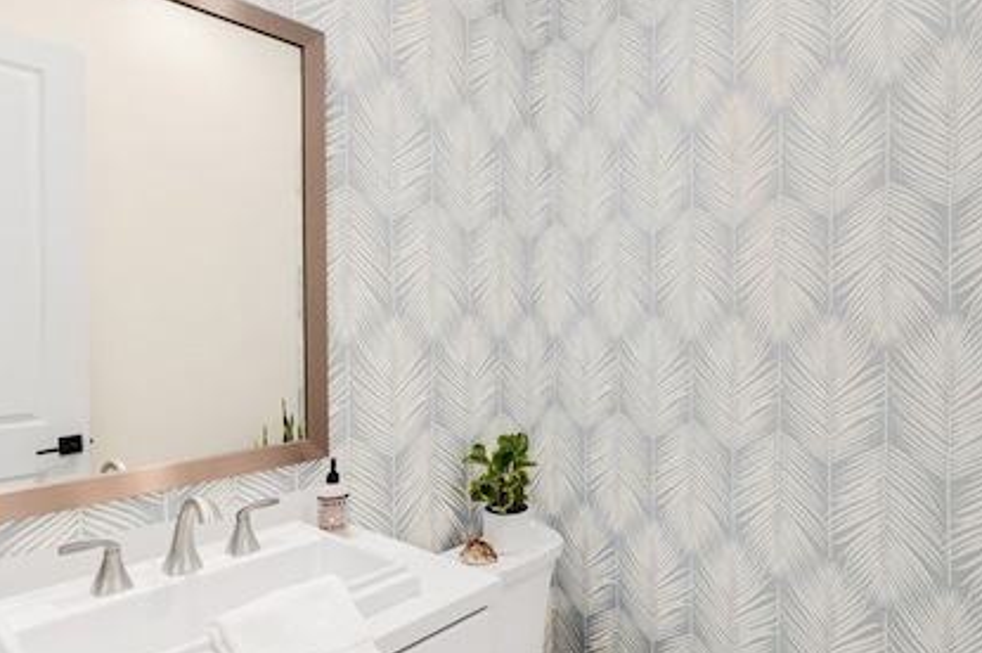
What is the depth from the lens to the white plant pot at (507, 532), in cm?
173.7
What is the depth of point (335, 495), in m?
1.45
